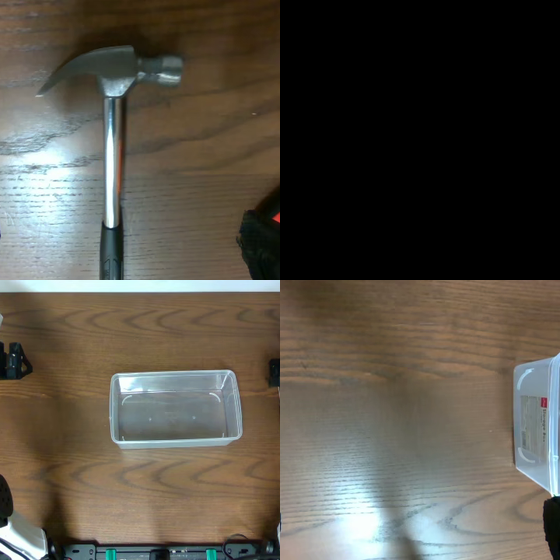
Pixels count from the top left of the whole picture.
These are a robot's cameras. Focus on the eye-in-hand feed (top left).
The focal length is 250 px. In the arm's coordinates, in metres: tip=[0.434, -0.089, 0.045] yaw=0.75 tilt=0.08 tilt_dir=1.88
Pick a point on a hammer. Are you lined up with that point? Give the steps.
Hammer: pixel (112, 140)
Going straight down, the gripper lands at: (114, 168)
Error right in the image ≈ -0.001 m
Error up in the image ≈ 0.018 m
Image right, in the arm's axes = (cos(yaw), sin(yaw)) = (cos(0.75), sin(0.75)) = (0.732, 0.682)
Image up, in the arm's axes = (-sin(yaw), cos(yaw)) = (-0.682, 0.732)
Move = error right × image right + error up × image up = -0.001 × (0.732, 0.682) + 0.018 × (-0.682, 0.732) = (-0.013, 0.012) m
New position = tip + move = (0.434, -0.089) + (-0.013, 0.012) = (0.421, -0.077) m
Distance to move = √((-0.013)² + 0.012²) = 0.018 m
Lined up (within 0.02 m)? 0.018 < 0.02, so yes
